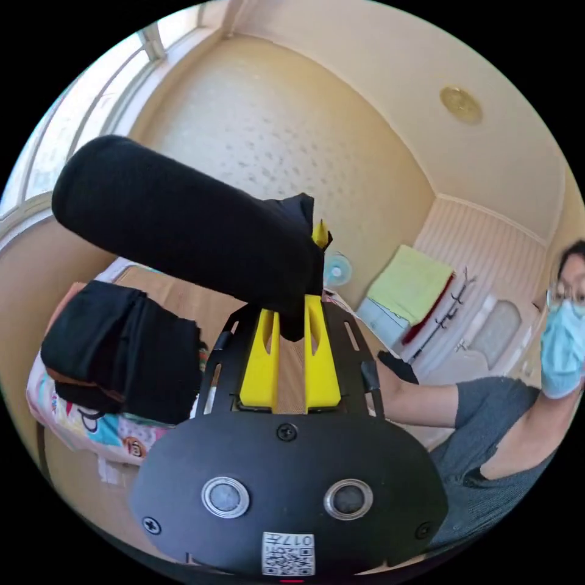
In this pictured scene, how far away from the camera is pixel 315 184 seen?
167.7cm

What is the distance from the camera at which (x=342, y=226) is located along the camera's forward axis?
6.729ft

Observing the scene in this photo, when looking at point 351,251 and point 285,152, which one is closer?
point 285,152

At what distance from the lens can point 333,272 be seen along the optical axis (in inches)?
79.01

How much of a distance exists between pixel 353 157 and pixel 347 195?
490mm

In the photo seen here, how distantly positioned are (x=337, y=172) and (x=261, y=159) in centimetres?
87.1

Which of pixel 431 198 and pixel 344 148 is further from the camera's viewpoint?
pixel 431 198

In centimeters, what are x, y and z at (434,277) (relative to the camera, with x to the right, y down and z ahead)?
(197.6, -29.9, 194.9)

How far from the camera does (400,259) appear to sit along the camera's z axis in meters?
2.430

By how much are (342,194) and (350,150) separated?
57.2 cm

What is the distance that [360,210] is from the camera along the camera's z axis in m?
1.989

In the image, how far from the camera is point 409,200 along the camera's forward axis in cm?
208.2

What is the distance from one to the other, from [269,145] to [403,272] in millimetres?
2455

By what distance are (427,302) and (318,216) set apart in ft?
6.084

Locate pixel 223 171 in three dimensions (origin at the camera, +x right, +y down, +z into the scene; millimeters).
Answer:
(-706, -1261, 1350)

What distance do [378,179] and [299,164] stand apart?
1.096 metres

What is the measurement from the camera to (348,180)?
1.725 meters

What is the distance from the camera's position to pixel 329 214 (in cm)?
191.9

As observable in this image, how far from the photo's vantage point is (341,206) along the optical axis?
6.229 feet

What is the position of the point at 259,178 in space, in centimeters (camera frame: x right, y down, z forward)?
(-36.0, -123.0, 149.2)

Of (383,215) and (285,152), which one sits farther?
(383,215)
